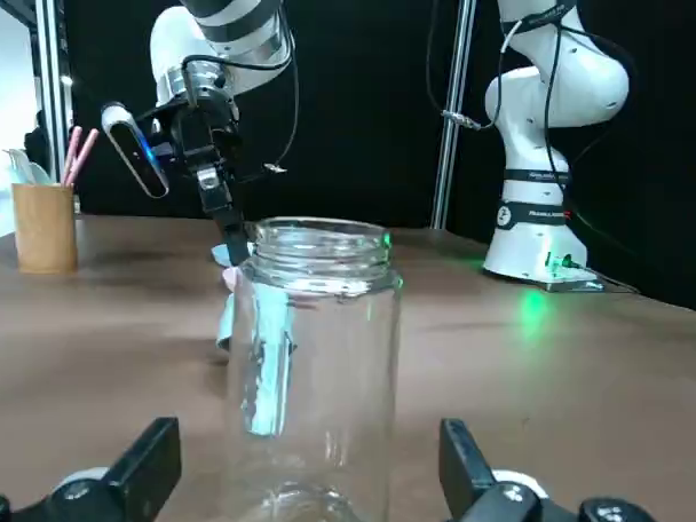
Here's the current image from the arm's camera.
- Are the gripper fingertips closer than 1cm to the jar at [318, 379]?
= No
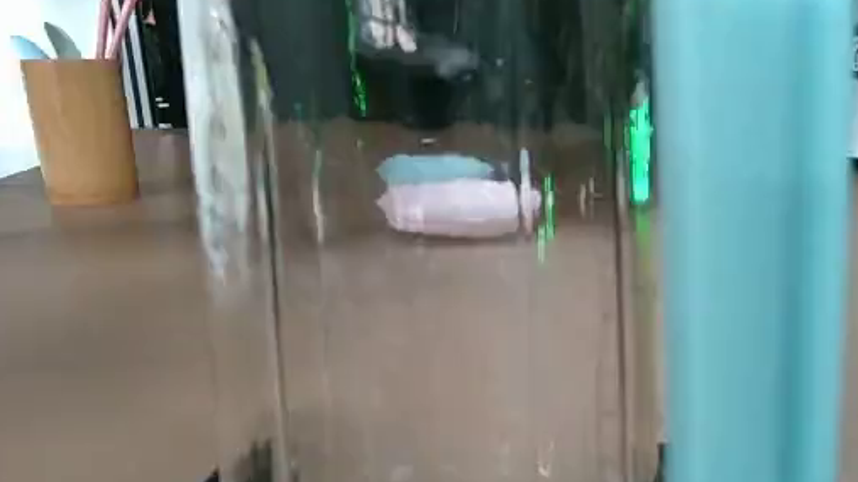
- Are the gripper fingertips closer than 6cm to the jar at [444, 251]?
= No
